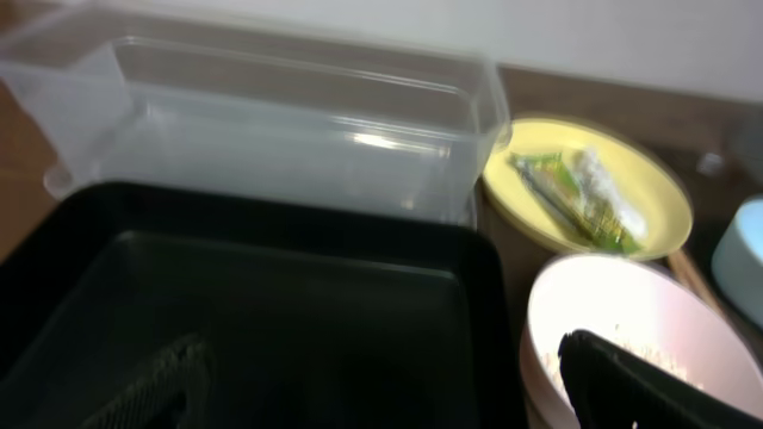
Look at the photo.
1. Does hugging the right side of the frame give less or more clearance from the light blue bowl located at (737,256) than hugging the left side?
less
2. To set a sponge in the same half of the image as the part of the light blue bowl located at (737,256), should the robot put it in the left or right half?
right
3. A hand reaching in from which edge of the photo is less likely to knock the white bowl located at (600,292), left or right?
left
